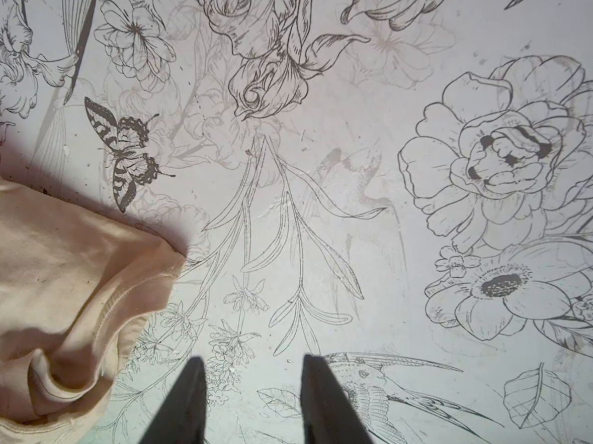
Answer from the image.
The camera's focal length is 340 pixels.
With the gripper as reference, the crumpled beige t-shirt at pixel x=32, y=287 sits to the left.
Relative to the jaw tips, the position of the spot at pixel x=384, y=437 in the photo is lower.
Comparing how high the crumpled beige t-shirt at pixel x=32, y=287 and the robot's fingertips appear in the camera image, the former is higher.
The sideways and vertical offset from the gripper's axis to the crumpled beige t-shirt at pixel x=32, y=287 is 181 millimeters left and 101 millimeters down.
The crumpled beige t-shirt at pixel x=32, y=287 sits 271 millimeters from the camera.
